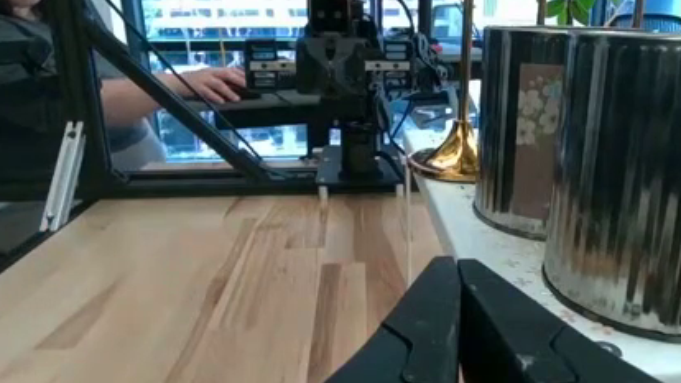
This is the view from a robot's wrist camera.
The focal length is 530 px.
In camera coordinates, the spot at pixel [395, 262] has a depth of 553 mm.
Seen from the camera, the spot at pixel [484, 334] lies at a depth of 77 mm.
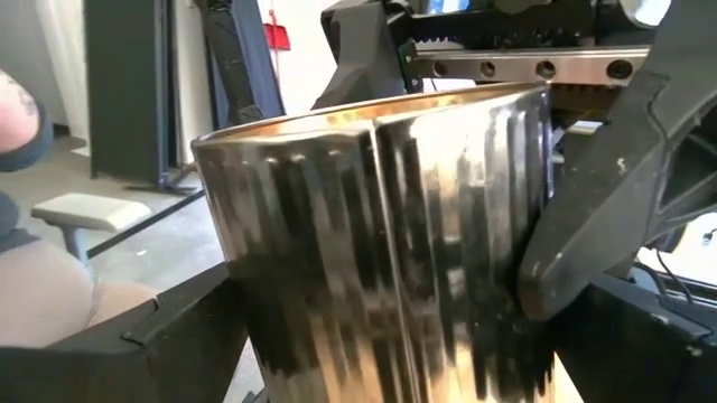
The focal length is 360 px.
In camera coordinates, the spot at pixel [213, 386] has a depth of 80 mm.
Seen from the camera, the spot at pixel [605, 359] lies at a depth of 77 mm.
